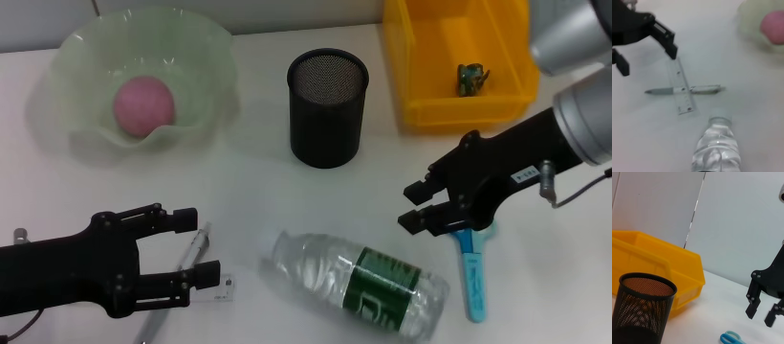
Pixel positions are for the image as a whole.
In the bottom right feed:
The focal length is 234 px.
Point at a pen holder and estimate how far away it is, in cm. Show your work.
Location: (639, 318)
Opposite edges: (613, 310), (666, 321)
Size in pixels = √((666 − 613)² + (321 − 310)²) = 54 px
True size ≈ 7.6 cm
Distance = focal length × true size ÷ size in pixels = 234 × 7.6 ÷ 54 = 32.9 cm
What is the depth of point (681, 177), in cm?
71.6
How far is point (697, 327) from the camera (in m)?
0.48
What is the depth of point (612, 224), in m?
0.53
